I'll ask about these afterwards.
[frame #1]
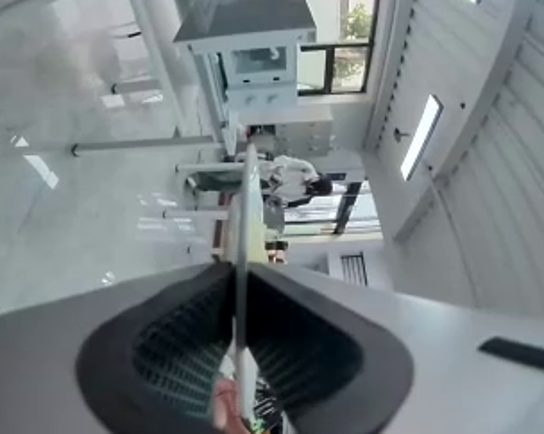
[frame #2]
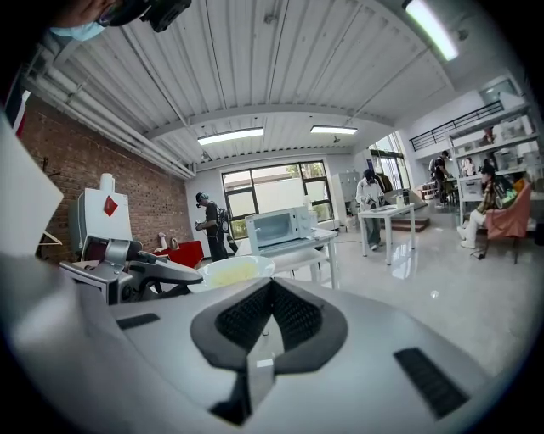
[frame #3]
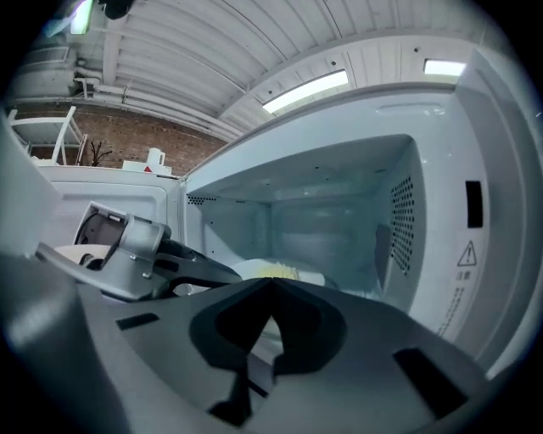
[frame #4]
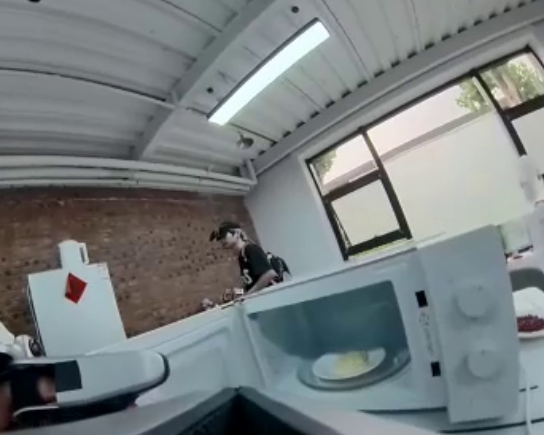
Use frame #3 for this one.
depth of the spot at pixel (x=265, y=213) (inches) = 14.2
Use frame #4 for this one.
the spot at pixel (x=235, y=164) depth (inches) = 130.5
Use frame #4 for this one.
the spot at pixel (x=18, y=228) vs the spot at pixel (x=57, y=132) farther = spot at pixel (x=57, y=132)
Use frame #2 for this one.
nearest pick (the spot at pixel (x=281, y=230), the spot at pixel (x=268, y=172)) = spot at pixel (x=281, y=230)
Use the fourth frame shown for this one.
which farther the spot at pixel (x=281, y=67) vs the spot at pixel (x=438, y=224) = spot at pixel (x=438, y=224)
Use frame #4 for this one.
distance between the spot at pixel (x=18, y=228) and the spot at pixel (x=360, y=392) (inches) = 88.3
